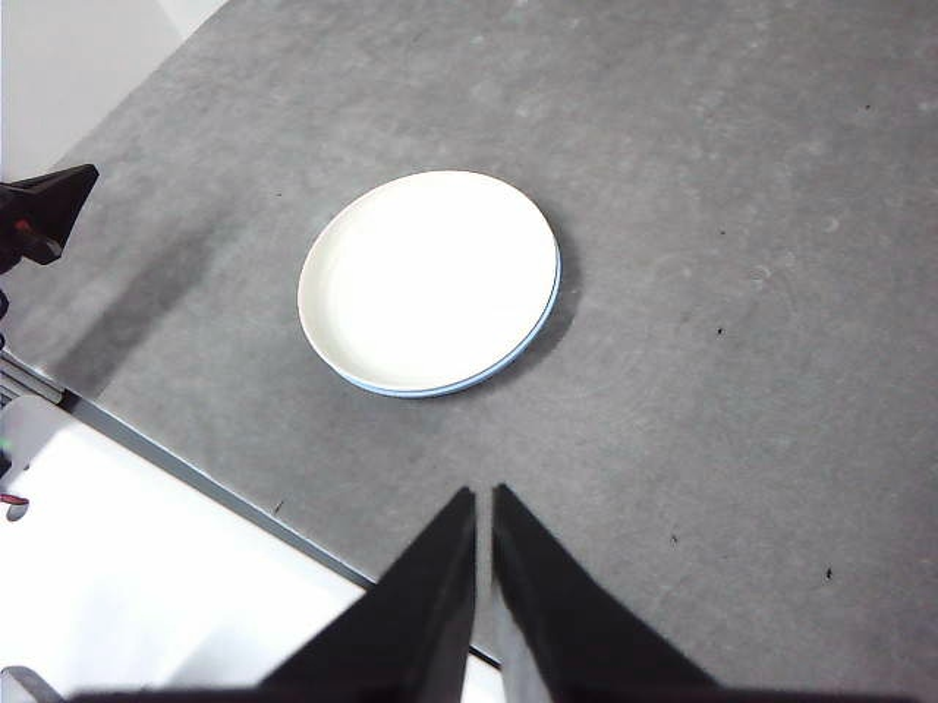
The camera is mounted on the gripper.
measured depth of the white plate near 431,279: 53cm
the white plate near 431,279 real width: 20cm
